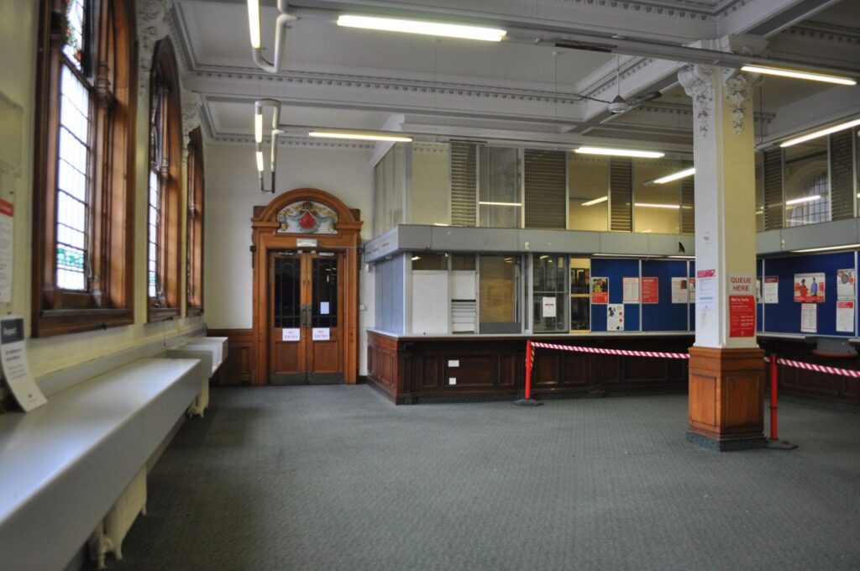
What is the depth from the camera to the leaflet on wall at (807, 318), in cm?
835.9
